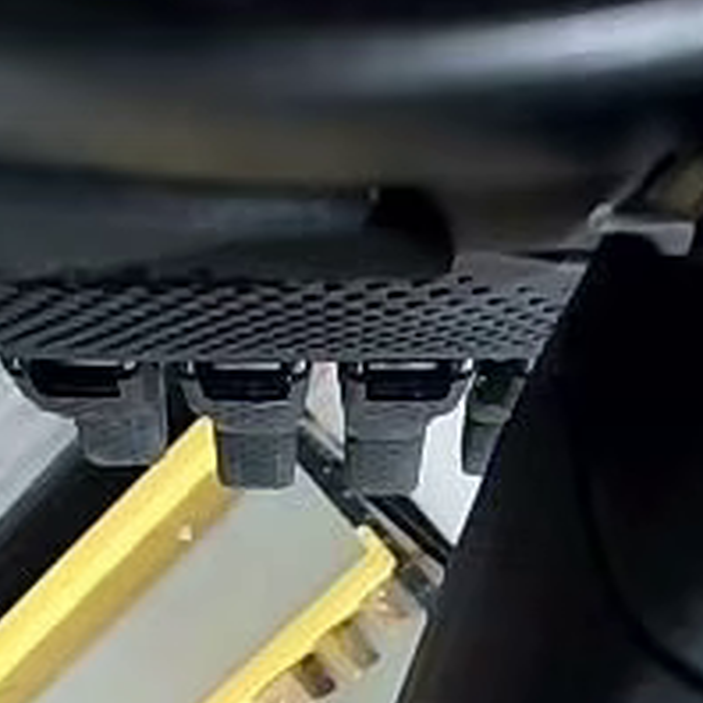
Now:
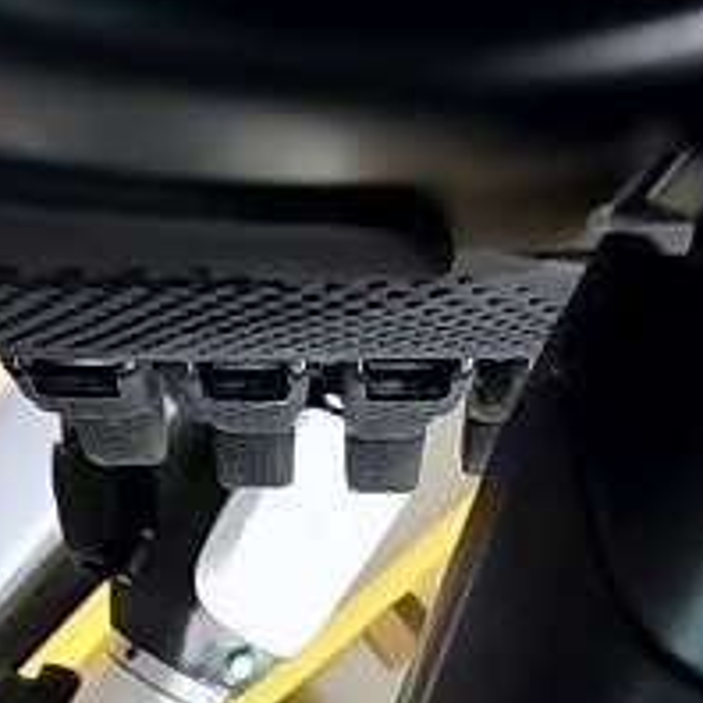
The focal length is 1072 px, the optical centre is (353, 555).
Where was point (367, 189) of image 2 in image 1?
on the gripper
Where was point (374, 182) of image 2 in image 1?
on the gripper
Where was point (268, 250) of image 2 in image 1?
on the gripper
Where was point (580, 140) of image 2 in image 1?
on the gripper
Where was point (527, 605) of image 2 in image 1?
on the gripper
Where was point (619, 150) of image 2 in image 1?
on the gripper
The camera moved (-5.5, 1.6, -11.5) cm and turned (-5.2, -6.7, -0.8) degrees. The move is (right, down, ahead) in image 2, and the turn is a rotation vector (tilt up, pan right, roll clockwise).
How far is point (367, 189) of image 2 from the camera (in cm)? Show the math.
In image 1: it moves with the camera, so can't triangulate
Estimated depth ≈ 6.5 cm
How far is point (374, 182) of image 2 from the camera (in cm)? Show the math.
In image 1: it moves with the camera, so can't triangulate
Estimated depth ≈ 6.5 cm
